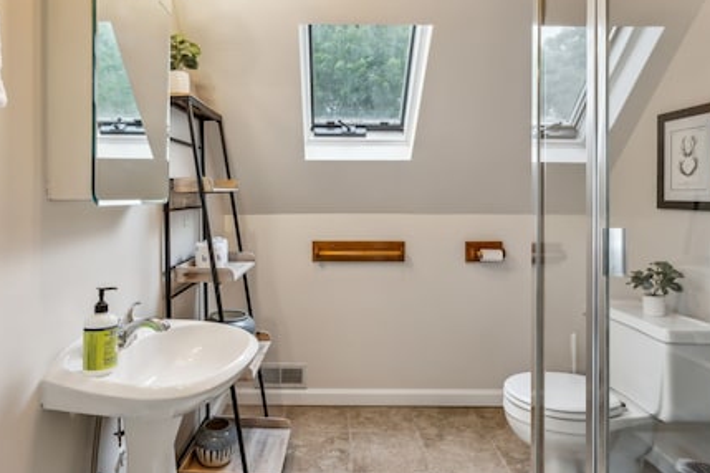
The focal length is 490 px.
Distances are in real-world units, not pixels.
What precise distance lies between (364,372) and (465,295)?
29.3 inches

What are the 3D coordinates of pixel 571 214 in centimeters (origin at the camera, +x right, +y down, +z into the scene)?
(64, -7, 147)

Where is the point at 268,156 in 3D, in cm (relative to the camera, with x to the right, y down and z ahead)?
(-46, -43, 255)

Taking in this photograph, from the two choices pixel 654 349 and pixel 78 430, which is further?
pixel 654 349

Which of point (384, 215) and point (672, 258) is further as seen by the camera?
point (384, 215)

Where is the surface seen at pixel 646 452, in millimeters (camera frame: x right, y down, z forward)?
(965, 713, 1707)

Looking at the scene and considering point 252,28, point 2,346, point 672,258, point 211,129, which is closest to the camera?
point 2,346

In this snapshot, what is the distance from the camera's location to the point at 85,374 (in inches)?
44.2

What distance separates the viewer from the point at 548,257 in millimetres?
1621

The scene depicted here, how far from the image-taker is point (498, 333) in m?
2.92

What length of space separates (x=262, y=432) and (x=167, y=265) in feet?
3.05

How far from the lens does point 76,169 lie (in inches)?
43.3

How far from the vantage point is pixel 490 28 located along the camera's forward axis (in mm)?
2151

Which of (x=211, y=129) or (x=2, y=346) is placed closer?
(x=2, y=346)

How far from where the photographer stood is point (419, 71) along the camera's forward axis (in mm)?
2405

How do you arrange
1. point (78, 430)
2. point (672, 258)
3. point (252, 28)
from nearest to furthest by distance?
point (78, 430)
point (672, 258)
point (252, 28)

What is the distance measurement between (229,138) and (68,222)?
1.36m

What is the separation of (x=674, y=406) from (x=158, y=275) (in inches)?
75.3

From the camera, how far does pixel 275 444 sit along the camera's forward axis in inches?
86.1

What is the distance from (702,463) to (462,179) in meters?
1.56

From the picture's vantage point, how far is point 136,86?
1.36 m

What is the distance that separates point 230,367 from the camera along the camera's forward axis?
120cm

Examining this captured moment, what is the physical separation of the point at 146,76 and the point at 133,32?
139mm
